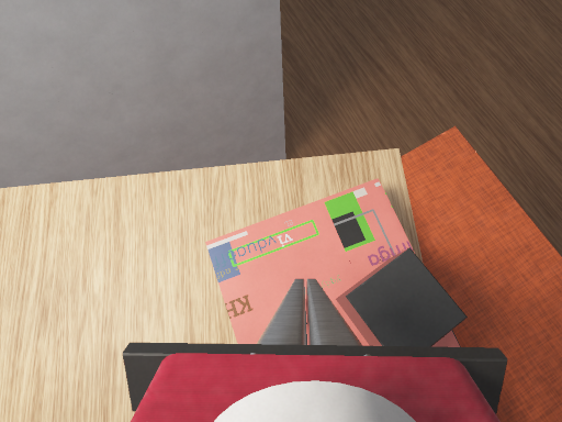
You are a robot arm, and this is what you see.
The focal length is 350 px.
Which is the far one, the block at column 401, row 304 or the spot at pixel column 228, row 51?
the spot at pixel column 228, row 51
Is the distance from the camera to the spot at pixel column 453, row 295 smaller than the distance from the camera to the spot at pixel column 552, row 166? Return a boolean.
true
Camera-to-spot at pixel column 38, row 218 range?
31.0 cm
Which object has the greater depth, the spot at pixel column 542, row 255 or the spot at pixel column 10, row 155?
the spot at pixel column 10, row 155
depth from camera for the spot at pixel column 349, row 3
136.3 cm
